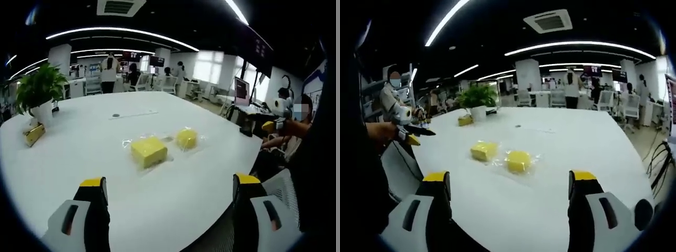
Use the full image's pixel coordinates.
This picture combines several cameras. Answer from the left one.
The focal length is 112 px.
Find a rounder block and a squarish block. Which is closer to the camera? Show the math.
Rounder block: at (186, 139), depth ≈ 38.8 cm
Squarish block: at (149, 151), depth ≈ 29.0 cm
Comparison: 29.0 < 38.8
Closer to the camera: squarish block
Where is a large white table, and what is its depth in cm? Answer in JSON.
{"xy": [79, 157], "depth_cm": 24.6}
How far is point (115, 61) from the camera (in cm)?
211.1
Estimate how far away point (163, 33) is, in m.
3.346
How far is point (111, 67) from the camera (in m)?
2.132
